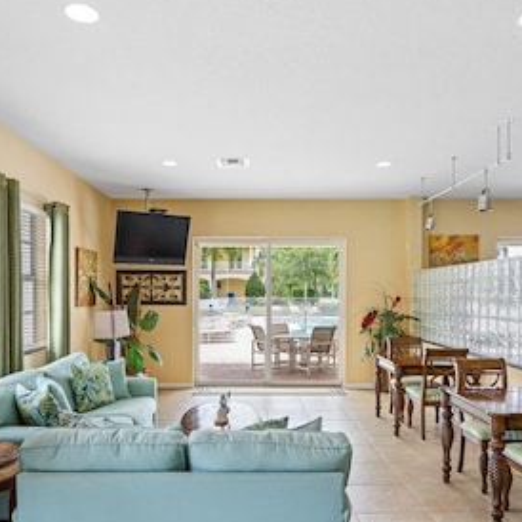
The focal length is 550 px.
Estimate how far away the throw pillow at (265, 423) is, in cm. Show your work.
Edges: (241, 428), (288, 425)
Actual size ≈ 23.0 cm
Size in the image = √((288 - 241)² + (428 - 425)²) = 47 px
Depth = focal length × actual size / size in the image = 550 × 23.0 / 47 = 269.1 cm
